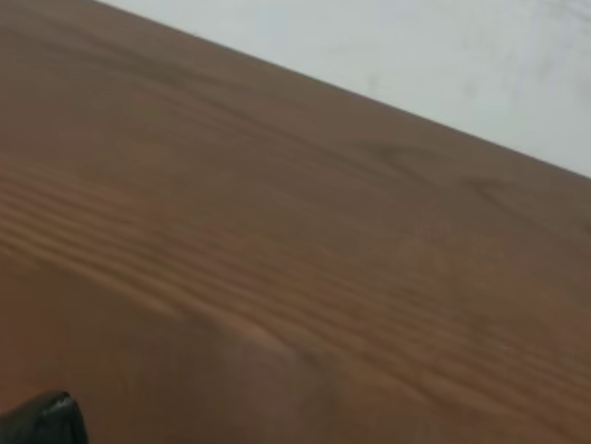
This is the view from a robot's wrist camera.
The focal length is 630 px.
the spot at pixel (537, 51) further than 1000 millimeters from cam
no
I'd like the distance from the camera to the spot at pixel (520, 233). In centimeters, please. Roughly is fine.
47 centimeters
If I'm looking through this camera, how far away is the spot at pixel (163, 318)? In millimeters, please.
329 millimeters
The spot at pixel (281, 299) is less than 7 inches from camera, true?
no
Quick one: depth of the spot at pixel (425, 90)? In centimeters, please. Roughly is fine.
58 centimeters
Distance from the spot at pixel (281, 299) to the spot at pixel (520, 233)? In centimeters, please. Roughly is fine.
22 centimeters
